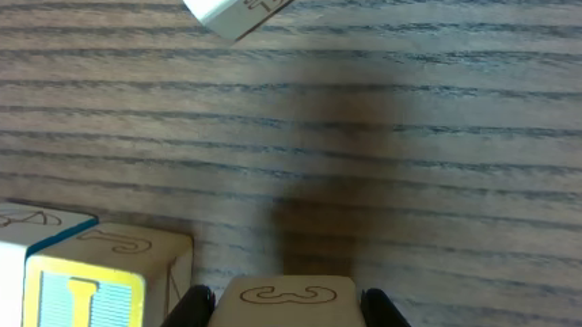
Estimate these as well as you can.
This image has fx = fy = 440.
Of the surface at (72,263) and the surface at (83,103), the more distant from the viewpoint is the surface at (83,103).
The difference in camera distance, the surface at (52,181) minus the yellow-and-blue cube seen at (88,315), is three centimetres.
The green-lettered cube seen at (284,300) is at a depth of nine centimetres.
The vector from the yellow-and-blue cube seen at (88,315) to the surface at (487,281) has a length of ten centimetres.
